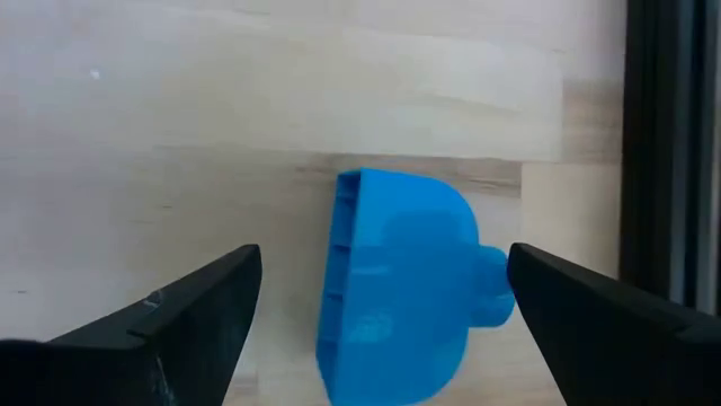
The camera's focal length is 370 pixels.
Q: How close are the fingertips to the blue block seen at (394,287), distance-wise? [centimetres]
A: 1.1 centimeters
